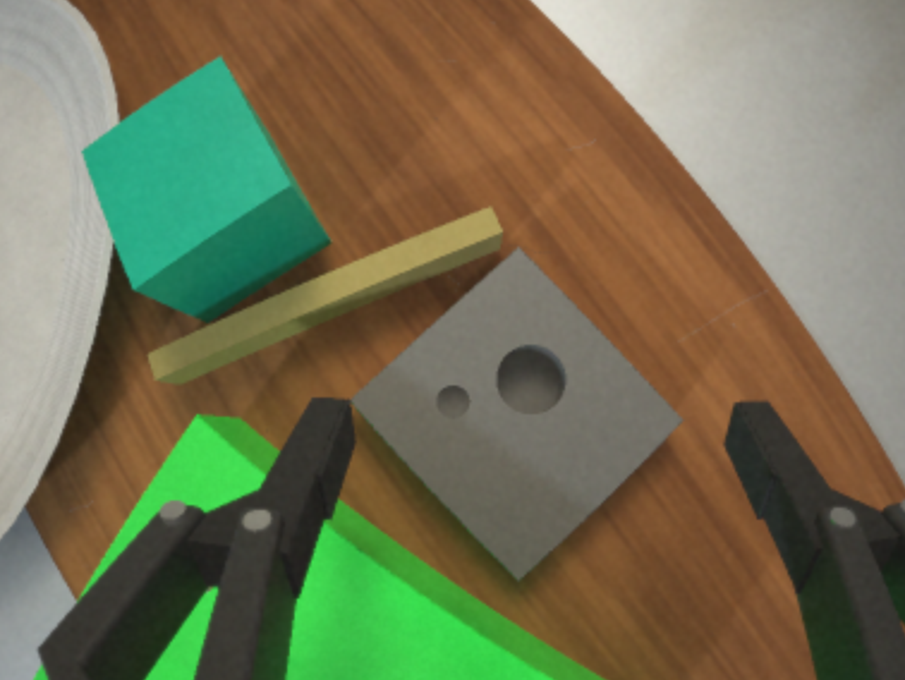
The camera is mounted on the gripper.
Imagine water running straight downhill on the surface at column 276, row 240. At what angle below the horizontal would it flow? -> 90°
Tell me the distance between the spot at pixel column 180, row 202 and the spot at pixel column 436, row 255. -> 74 mm
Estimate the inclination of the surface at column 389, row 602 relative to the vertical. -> 90°
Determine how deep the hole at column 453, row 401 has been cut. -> 4 mm
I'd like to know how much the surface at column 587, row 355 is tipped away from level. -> 0°
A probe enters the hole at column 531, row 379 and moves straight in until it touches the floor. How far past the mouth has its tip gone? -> 12 mm
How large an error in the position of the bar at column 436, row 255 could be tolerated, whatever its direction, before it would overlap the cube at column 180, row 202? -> 7 mm
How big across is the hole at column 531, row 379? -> 20 mm
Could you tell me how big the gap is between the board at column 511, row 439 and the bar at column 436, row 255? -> 6 mm
